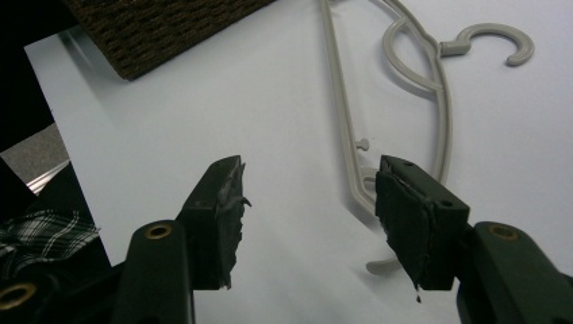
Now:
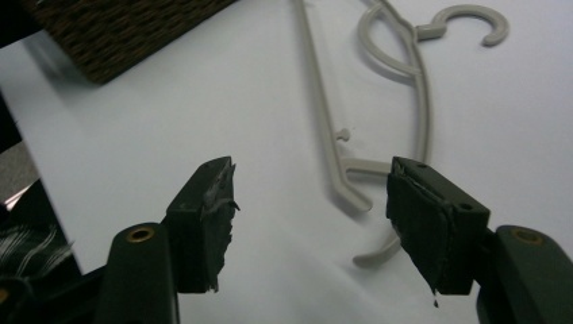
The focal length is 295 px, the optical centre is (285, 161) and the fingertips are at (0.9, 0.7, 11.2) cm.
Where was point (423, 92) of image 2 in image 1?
[444, 107]
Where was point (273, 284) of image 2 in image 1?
[286, 284]
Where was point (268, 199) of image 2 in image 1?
[286, 201]
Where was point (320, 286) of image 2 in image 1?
[332, 289]
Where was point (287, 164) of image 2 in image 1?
[306, 168]
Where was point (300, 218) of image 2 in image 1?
[316, 221]
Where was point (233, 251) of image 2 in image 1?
[247, 250]
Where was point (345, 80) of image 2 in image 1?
[367, 91]
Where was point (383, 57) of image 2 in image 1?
[405, 71]
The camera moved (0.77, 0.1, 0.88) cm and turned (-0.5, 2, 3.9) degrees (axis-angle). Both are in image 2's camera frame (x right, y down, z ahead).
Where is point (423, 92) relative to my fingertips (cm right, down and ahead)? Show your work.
Same point in image 1: (444, 107)
Lens distortion: small
Corrected for the turn = (444, 107) rotated by (0.5, -2, -3.9) degrees = (427, 95)
Parallax in x = 427 − 423 = 4 px, too small to triangulate
Depth ≈ 24.2 cm
Right of the camera ≈ 11.4 cm
Down from the camera ≈ -5.8 cm
From the fingertips = (right, down, depth) − fingertips = (11.4, -5.8, 24.2) − (0.9, 0.7, 11.2) = (10.5, -6.5, 13.0) cm
Would closing now pinch that exact spot? no
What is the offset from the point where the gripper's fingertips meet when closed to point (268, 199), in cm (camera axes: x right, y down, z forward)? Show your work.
Same point in image 1: (286, 201)
Lens distortion: small, but the parallax is too slight for a reliable depth
Depth ≈ 21.5 cm
Right of the camera = (x − centre x) × depth / focal length = (268 − 285) × 21.5 / 295 = -1.2 cm
Down from the camera = (y − centre y) × depth / focal length = (199 − 161) × 21.5 / 295 = 2.8 cm
From the fingertips = (right, down, depth) − fingertips = (-1.2, 2.8, 21.5) − (0.9, 0.7, 11.2) = (-2.1, 2.1, 10.3) cm
Would closing now pinch that exact spot? no
